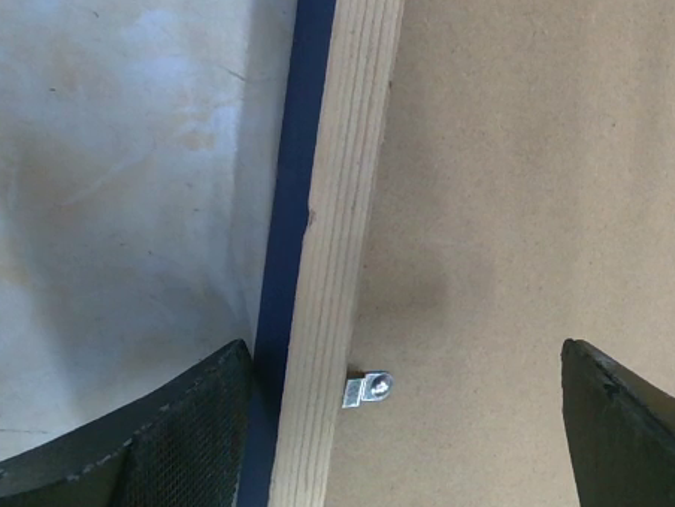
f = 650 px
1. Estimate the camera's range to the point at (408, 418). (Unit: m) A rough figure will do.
0.18m
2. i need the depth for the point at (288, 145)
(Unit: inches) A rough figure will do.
6in
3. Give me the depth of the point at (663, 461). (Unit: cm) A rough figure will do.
8cm
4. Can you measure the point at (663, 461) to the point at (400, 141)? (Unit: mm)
91mm
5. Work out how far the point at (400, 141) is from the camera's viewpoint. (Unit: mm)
150mm
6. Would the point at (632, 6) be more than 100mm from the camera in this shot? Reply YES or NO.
YES
